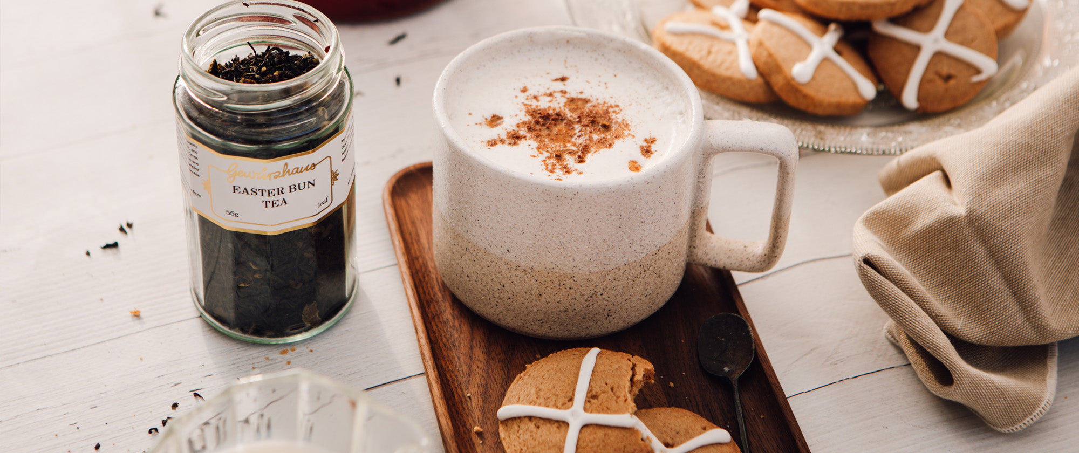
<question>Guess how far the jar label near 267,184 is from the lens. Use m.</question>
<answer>About 0.356 meters</answer>
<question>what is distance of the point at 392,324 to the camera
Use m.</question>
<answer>About 0.422 meters</answer>
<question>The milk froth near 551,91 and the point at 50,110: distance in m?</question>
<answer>About 0.235 meters</answer>
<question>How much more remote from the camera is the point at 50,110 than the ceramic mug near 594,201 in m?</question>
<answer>About 0.143 meters</answer>
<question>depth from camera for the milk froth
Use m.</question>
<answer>About 0.403 meters</answer>
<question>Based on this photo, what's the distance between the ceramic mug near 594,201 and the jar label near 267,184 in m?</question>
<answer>About 0.100 meters</answer>
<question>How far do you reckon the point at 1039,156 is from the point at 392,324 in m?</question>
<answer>About 0.241 meters</answer>
